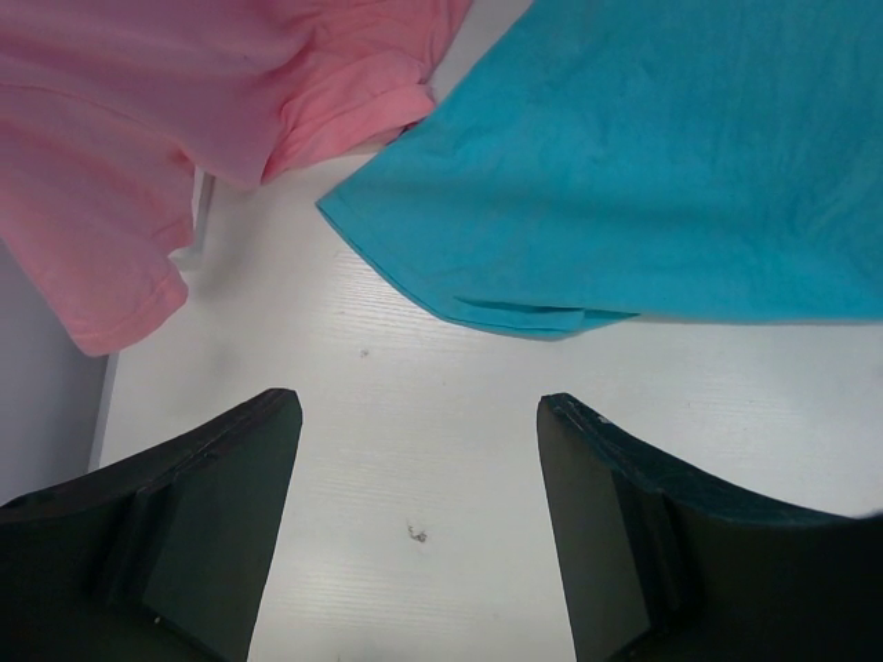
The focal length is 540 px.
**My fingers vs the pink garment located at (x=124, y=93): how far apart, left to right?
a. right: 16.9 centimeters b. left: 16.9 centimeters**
b. left: 16.9 centimeters

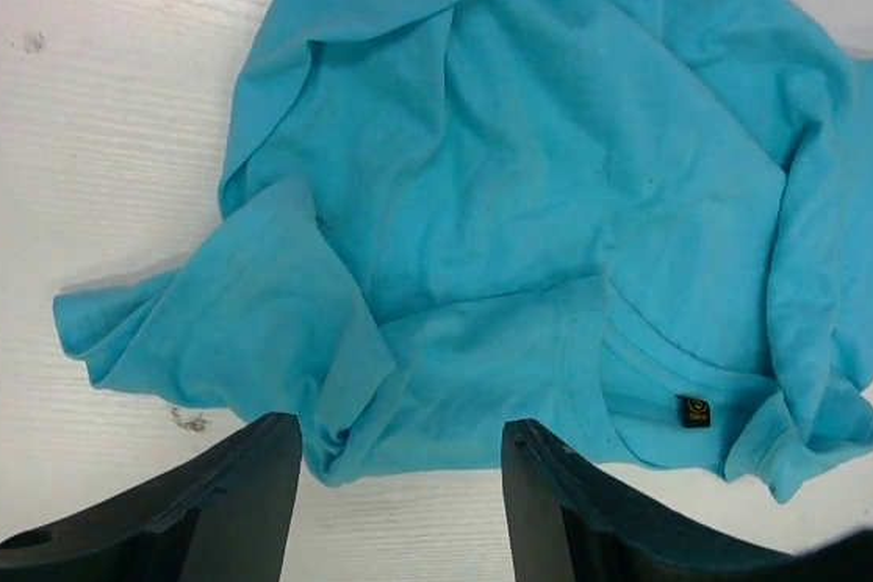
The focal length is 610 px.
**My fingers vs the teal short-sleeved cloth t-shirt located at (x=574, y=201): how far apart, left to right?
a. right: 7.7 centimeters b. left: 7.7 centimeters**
a. right: 7.7 centimeters

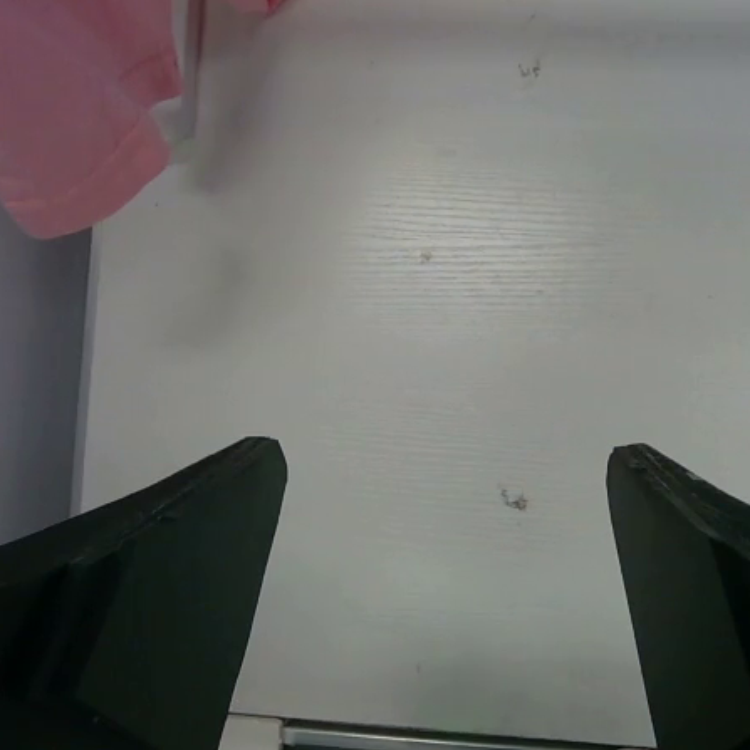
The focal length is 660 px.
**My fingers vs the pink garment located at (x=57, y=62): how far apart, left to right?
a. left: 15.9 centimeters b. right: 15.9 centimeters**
a. left: 15.9 centimeters

